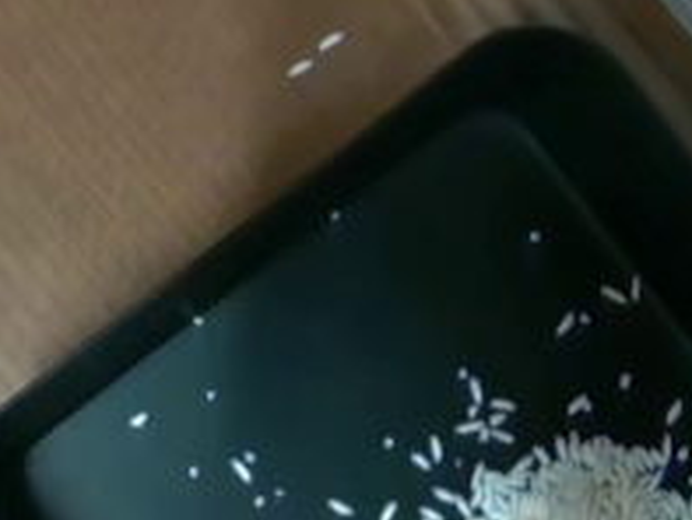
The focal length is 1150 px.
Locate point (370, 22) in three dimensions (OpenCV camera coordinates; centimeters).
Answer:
(0.5, -6.0, 30.4)

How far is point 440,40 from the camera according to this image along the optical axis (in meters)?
0.307

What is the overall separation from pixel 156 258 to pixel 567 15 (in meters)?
0.124

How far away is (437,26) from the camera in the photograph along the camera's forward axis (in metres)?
0.307

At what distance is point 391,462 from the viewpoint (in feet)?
0.949

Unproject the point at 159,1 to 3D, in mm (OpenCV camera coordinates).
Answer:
(-48, -66, 295)

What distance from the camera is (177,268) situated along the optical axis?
0.288m

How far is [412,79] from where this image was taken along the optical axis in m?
0.304

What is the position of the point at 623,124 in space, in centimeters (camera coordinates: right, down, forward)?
(6.3, -3.1, 28.4)

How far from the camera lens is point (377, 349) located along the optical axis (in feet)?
0.958

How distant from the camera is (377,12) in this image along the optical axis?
1.000ft

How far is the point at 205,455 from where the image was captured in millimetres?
281

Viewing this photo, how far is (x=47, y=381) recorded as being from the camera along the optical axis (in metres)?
0.260

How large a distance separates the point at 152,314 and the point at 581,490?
0.386ft

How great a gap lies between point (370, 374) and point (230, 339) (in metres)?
0.037

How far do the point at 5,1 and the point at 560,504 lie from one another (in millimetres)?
190

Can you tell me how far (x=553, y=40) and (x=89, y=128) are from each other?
11.3cm

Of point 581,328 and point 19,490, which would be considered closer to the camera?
point 19,490

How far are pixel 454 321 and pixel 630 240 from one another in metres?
0.049
